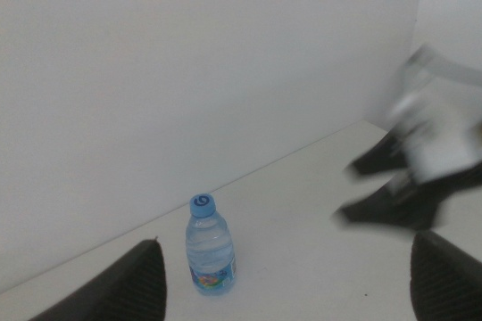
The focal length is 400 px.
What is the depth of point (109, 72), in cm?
54.2
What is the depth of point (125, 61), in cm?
54.6
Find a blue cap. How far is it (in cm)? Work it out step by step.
Position in the image: (203, 206)
Edges: (203, 193), (203, 218)
Span in the image = 218 − 193 = 25 px
Real span ≈ 3.1 cm
Distance = focal length × real span / span in the image = 400 × 3.1 / 25 = 49.6 cm
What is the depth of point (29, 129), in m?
0.52
